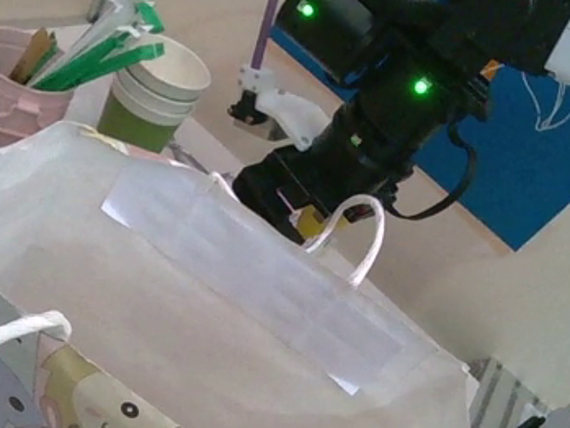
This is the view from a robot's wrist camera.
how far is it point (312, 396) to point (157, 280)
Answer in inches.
3.7
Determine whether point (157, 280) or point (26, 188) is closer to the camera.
point (26, 188)
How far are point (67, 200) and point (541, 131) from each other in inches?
23.5
